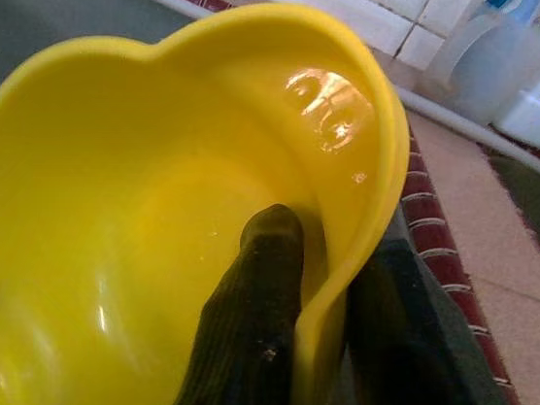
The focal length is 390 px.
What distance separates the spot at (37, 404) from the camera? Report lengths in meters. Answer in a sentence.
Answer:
The camera is 0.121 meters from the spot at (37, 404).
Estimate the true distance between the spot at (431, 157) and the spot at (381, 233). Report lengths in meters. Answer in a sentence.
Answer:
The distance is about 0.196 meters.
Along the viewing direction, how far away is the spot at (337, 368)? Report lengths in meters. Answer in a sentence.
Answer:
I'd estimate 0.068 meters.
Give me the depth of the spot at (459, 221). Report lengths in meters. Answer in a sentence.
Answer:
I'd estimate 0.194 meters.
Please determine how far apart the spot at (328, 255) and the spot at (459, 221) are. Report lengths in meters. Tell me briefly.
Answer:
Roughly 0.142 meters.
